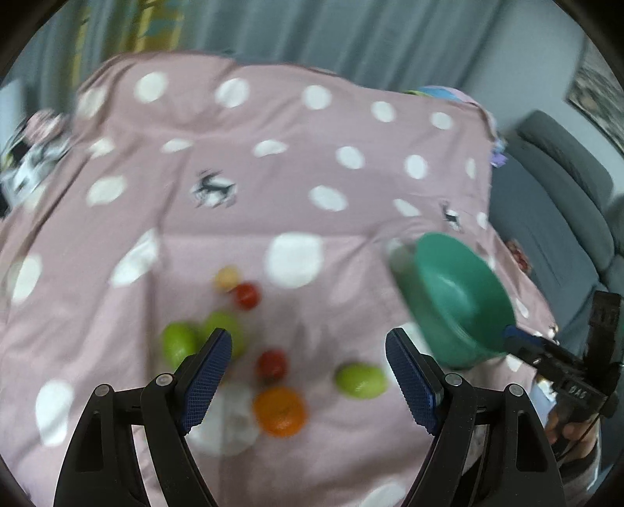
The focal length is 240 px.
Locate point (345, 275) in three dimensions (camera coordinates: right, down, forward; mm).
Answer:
(44, 12, 298)

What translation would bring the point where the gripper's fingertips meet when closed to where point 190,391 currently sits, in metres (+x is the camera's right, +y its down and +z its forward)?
(-0.040, 0.007, -0.065)

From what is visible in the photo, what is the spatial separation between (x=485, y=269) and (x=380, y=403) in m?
0.286

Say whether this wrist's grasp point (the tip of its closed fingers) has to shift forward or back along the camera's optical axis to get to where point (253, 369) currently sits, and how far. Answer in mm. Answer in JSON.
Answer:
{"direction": "forward", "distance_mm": 73}

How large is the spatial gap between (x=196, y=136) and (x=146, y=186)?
21.2cm

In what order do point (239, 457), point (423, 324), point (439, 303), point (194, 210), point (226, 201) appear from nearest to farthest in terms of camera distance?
point (239, 457) < point (439, 303) < point (423, 324) < point (194, 210) < point (226, 201)

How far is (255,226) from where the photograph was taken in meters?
0.315

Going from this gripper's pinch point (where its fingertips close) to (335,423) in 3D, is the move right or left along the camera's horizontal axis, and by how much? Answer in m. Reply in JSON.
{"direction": "right", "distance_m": 0.024}

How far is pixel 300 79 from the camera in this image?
44.8 centimetres

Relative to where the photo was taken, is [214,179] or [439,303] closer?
[439,303]

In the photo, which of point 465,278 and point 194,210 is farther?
point 465,278

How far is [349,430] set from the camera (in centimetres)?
18.6

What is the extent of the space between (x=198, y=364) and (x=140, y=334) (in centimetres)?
12.7

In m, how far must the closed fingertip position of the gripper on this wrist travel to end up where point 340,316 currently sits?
0.144

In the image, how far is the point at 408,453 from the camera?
0.163 metres

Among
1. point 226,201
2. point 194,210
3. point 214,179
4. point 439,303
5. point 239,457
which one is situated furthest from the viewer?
point 214,179

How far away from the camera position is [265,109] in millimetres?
452

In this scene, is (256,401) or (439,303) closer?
(256,401)

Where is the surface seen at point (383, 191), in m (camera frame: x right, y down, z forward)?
(0.168, -0.170, 0.514)

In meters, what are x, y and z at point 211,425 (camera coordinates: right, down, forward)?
(-0.082, 0.132, 0.156)

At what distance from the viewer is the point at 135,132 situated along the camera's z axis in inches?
13.91

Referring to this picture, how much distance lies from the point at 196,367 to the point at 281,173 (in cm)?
40.3

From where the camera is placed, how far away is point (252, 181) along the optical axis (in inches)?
15.08

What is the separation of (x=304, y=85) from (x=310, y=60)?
0.488 m

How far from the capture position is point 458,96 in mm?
564

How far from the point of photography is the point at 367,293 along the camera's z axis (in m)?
0.288

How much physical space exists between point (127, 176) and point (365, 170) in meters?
0.510
